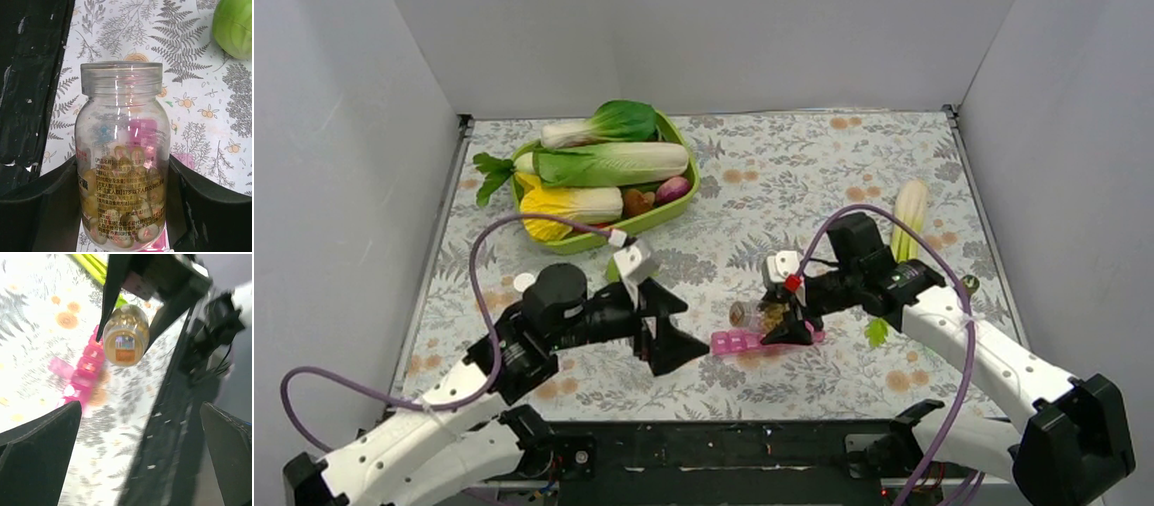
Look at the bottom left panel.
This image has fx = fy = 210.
Align with the bottle at (x=126, y=334): left or right? left
Tell me the sideways offset of the containers at (x=85, y=371) relative to the end effector. Give it in m. No need to be exact. Digits only. Use signs: + is right. -0.10
what's the forward distance to the containers at (x=85, y=371) from the fingertips along the approach axis
Give it in m. No need to be exact. Digits only. 0.17
Is the bottle at (x=126, y=334) beyond where the jaws end up after a 0.03 metres advance along their pointing direction? Yes.
